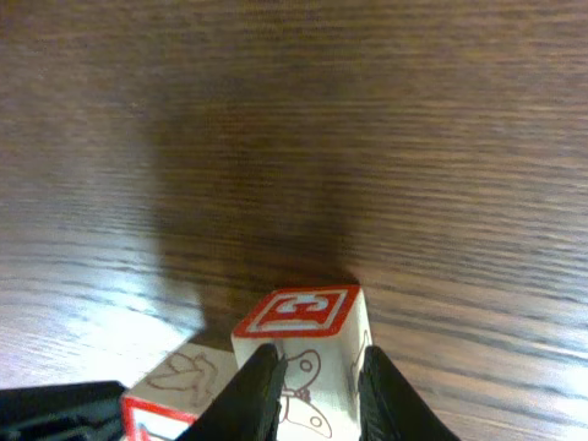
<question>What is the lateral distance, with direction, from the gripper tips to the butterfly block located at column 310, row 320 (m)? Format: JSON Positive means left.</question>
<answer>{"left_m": 0.002}</answer>
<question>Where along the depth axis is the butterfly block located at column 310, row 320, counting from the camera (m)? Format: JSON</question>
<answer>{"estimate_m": 0.102}</answer>
